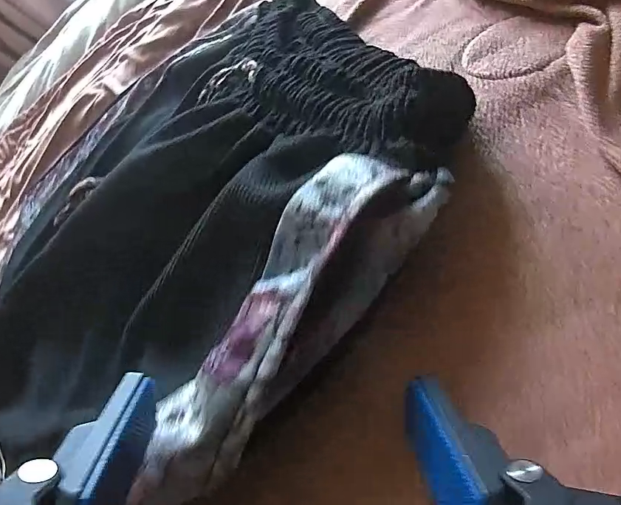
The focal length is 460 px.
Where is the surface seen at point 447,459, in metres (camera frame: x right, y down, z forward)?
(0.027, 0.040, 0.080)

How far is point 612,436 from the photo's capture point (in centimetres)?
9.1

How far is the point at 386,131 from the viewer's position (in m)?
0.155

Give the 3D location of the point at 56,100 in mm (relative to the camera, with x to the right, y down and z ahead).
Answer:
(-563, -346, 872)

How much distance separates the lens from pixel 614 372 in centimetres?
10.0

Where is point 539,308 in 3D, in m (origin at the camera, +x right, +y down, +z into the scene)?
(0.069, 0.016, 0.125)

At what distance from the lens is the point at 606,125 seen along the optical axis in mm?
138

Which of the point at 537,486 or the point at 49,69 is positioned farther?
the point at 49,69

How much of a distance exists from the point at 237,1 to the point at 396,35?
0.284 m

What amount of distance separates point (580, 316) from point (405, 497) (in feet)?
0.236

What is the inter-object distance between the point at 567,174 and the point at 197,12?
50.1 centimetres

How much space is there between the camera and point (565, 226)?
133 millimetres

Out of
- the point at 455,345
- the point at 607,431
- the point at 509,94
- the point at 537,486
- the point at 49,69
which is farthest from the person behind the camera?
the point at 49,69

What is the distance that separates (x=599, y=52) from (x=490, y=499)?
0.182 meters

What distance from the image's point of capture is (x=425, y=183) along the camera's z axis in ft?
0.447

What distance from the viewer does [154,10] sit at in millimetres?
806

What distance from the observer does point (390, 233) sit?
5.28 inches

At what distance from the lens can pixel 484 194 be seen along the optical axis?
0.527 ft

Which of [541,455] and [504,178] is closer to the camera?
[541,455]

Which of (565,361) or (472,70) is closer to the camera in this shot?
(565,361)

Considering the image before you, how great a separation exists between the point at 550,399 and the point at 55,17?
1877 millimetres

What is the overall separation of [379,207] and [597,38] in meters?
0.138

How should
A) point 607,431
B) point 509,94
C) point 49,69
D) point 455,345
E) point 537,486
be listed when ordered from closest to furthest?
point 537,486
point 607,431
point 455,345
point 509,94
point 49,69
